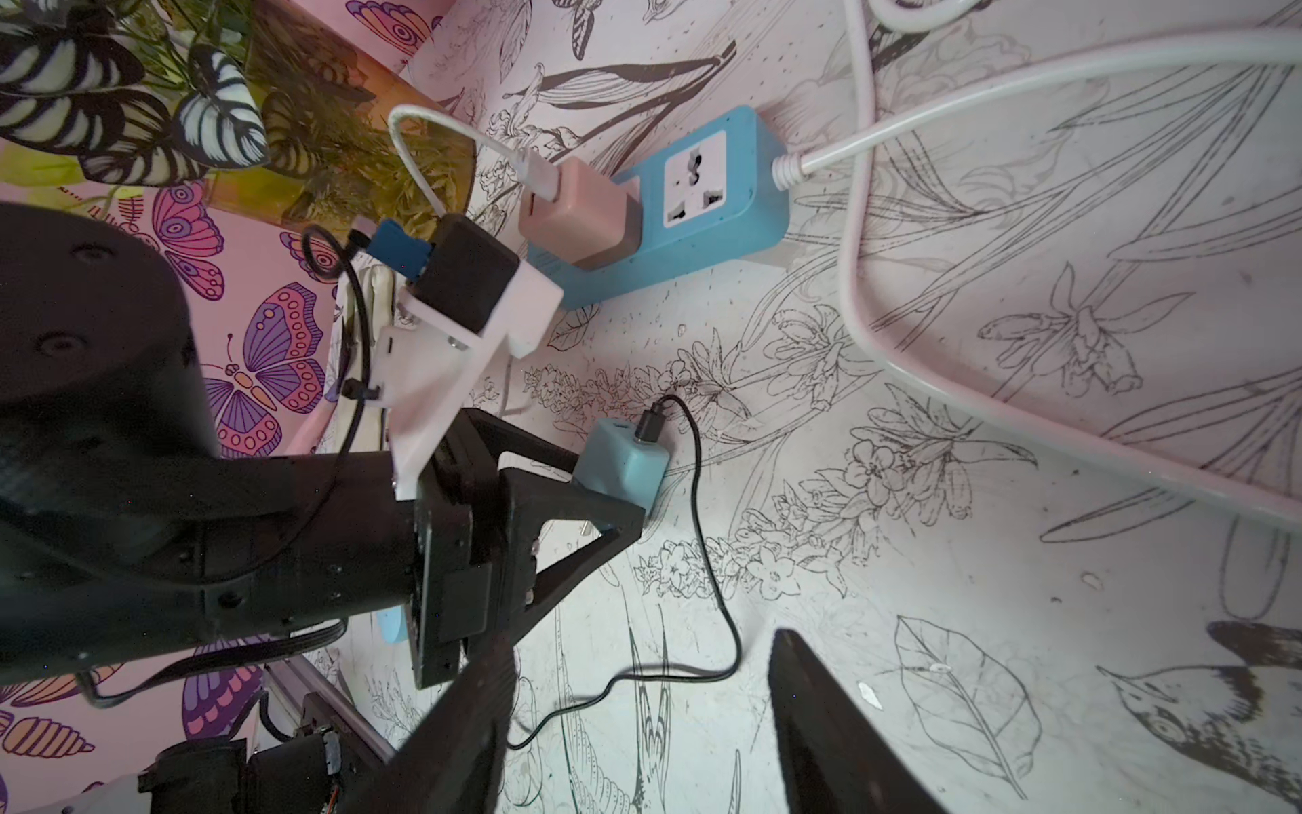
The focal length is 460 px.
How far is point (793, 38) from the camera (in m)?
0.222
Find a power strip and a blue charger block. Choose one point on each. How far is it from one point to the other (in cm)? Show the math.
Power strip: at (703, 205), depth ≈ 20.5 cm
Blue charger block: at (625, 466), depth ≈ 21.7 cm
Gap in the image plane ≈ 11.6 cm
Depth gap = 21.7 - 20.5 = 1.2 cm
Total distance = √(gap in the image plane² + depth gap²) = √(11.6² + 1.2²) = 11.7 cm
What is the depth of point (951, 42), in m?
0.175
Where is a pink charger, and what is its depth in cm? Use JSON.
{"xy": [574, 211], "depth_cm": 19.6}
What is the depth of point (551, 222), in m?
0.203
